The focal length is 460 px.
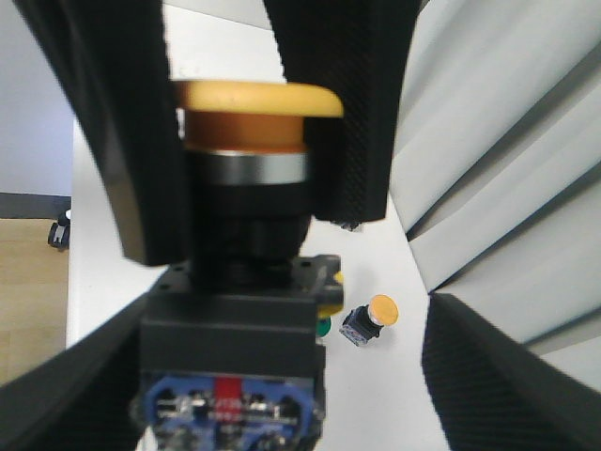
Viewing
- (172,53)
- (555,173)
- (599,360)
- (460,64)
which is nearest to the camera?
(599,360)

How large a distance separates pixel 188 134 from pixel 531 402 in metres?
0.071

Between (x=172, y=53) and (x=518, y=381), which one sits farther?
(x=172, y=53)

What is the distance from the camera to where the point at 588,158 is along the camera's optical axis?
472 mm

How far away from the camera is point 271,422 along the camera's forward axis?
0.084 m

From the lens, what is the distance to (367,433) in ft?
1.804

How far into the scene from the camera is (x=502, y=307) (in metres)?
0.572

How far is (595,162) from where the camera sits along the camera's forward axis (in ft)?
1.535

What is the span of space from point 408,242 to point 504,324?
8.26 inches

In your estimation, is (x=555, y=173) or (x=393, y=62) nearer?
(x=393, y=62)

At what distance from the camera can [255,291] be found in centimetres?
8.6

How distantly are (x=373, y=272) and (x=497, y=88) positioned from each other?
0.297 m

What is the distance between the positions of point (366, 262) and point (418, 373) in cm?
16.7

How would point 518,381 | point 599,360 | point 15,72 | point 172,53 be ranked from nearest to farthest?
point 518,381 → point 599,360 → point 172,53 → point 15,72

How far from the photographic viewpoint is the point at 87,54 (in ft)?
0.198

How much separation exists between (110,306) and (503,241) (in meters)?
0.487

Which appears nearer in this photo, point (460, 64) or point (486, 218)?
point (486, 218)

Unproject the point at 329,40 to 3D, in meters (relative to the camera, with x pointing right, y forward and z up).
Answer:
(0.007, 0.099, 0.037)

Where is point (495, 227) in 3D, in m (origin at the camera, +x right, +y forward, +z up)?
(0.249, 0.585, -0.017)

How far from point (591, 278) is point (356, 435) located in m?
0.307

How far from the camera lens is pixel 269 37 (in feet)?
2.881

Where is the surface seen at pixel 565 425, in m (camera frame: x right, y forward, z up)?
(0.036, 0.063, -0.029)

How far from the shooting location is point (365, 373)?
0.591 metres
